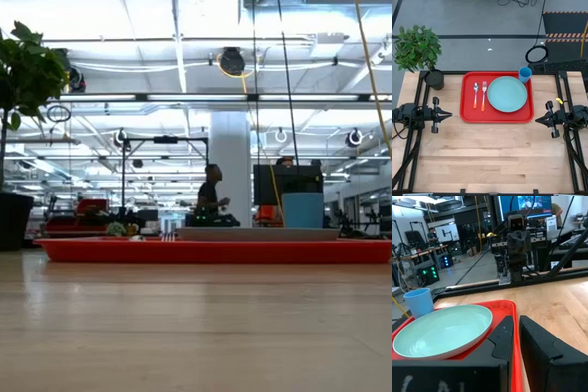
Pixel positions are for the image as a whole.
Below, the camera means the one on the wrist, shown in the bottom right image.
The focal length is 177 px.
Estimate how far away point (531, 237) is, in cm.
56.9
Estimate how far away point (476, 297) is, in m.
0.712
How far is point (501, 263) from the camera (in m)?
0.805
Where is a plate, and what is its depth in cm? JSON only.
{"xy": [445, 330], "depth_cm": 49.5}
